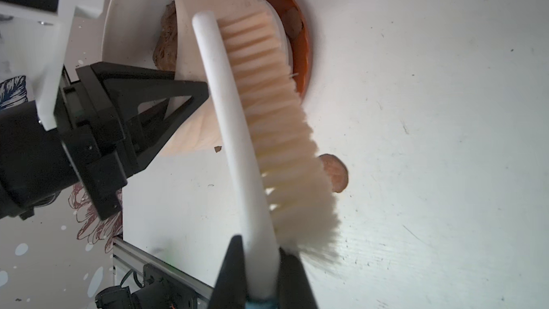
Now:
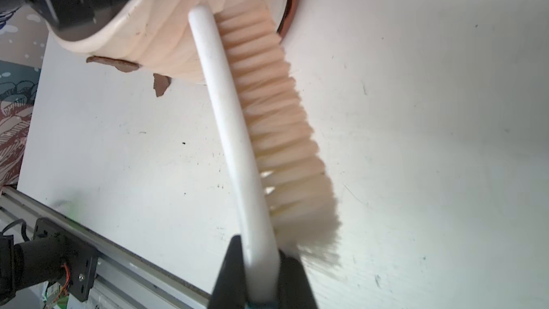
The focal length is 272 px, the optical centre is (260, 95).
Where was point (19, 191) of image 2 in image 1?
[125, 241]
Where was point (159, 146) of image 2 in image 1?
[226, 196]
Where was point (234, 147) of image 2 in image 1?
moved
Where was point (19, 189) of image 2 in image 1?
[124, 240]
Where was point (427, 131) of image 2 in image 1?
[479, 166]
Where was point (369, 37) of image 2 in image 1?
[399, 75]
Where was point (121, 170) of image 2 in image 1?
[199, 220]
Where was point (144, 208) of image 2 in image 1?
hidden
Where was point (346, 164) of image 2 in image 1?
[401, 205]
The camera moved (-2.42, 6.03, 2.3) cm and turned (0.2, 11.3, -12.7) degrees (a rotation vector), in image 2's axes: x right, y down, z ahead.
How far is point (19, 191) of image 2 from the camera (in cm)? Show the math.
In image 1: (125, 241)
Lens distortion: small, but non-square pixels can throw off triangulation
Depth by eye ≈ 60.5 cm
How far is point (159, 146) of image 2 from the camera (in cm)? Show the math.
In image 1: (226, 196)
Lens distortion: small, but non-square pixels can throw off triangulation
Depth by eye ≈ 39.4 cm
